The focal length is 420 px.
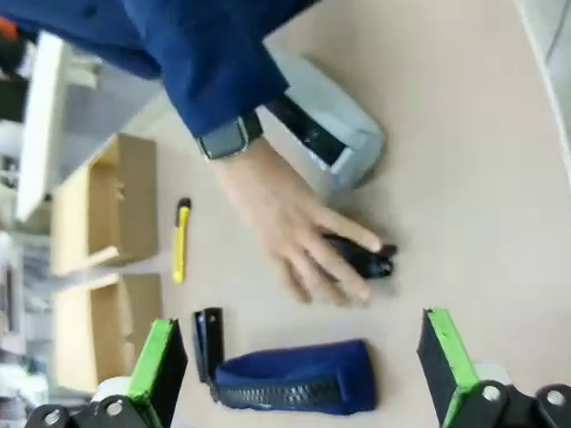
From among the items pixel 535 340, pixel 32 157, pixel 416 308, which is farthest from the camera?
pixel 32 157

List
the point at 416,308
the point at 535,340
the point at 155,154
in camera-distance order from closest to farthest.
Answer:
the point at 535,340, the point at 416,308, the point at 155,154

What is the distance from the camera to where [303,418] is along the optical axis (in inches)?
19.71

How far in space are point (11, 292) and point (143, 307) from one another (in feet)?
6.31

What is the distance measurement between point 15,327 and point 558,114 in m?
2.52

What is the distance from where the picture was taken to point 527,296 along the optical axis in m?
0.33

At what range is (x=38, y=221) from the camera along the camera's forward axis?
2.19m

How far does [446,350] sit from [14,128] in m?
6.32

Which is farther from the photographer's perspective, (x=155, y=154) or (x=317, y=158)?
(x=155, y=154)

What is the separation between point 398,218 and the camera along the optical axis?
1.427 feet

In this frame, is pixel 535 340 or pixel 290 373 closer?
pixel 535 340

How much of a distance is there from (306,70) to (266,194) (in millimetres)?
179

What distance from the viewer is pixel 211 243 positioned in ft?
2.22

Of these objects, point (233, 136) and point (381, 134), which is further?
point (381, 134)

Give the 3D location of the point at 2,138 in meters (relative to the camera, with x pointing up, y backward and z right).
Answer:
(1.028, -4.875, -3.834)

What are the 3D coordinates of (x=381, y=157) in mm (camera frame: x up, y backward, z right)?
(61, -457, 105)

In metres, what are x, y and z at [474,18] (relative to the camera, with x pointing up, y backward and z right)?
(0.202, -0.381, 0.196)

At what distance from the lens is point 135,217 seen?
78.5cm

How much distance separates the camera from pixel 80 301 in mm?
887

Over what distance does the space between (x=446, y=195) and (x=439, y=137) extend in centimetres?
5.9

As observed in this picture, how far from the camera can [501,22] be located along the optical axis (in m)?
0.36

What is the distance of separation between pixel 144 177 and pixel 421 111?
577 millimetres

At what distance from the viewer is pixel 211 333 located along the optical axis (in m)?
0.62
